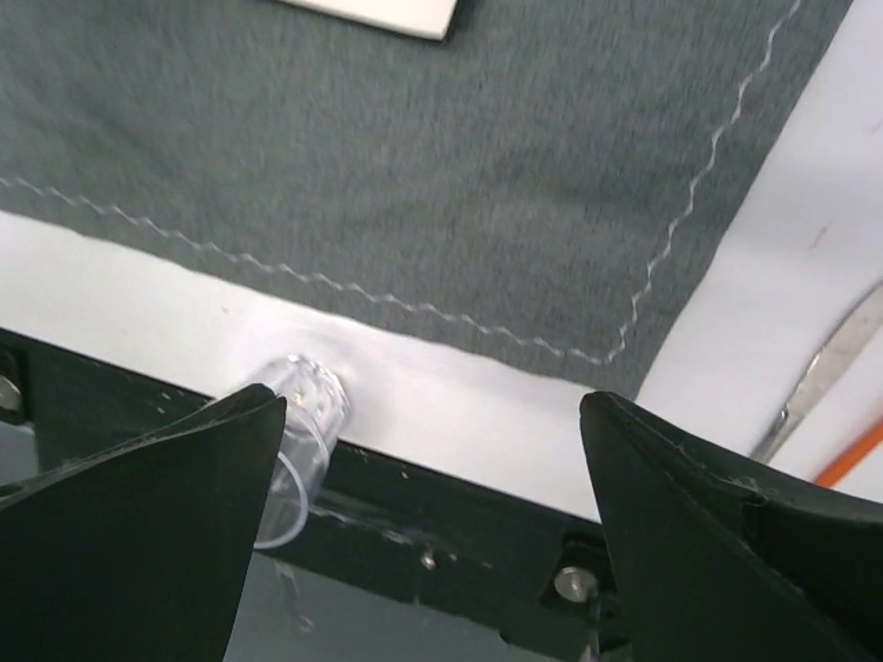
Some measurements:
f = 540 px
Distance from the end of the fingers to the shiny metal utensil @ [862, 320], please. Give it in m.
0.248
